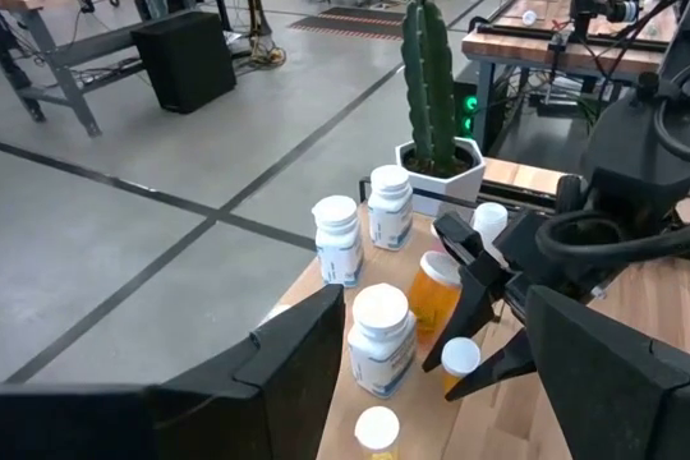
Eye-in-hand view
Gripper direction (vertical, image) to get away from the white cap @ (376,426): up.
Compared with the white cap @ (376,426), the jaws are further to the right in the image.
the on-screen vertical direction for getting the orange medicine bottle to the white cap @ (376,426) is down
